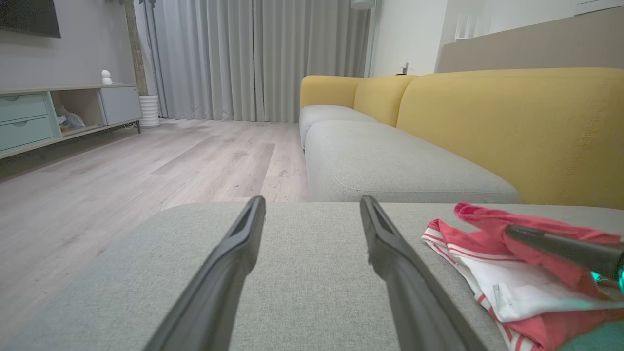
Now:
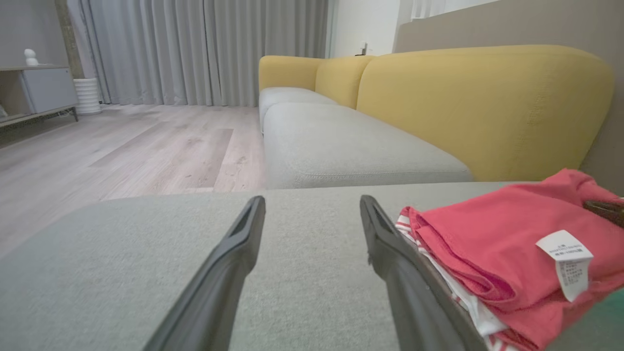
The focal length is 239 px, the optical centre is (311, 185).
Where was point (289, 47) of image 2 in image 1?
[330, 67]
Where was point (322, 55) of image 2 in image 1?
[362, 74]
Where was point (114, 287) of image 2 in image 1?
hidden
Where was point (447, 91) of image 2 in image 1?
[493, 112]
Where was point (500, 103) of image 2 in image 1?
[551, 125]
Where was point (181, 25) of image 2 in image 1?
[232, 48]
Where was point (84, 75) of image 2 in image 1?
[147, 92]
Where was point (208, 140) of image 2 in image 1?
[253, 154]
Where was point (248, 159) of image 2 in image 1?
[289, 172]
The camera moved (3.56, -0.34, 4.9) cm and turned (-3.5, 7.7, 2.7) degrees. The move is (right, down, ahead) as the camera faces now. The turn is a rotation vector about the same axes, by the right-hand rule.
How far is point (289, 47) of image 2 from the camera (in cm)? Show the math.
Match in image 1: (330, 67)
Lens distortion: small
Without the rotation = (330, 67) rotated by (3.5, -7.7, -2.7) degrees = (292, 48)
Parallax in x = 292 - 289 = 3 px, too small to triangulate
Depth by eye ~ 324.1 cm
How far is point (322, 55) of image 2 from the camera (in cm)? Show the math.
Match in image 1: (362, 74)
Lens distortion: small
Without the rotation = (362, 74) rotated by (3.5, -7.7, -2.7) degrees = (325, 56)
Parallax in x = 325 - 322 = 3 px, too small to triangulate
Depth by eye ~ 338.7 cm
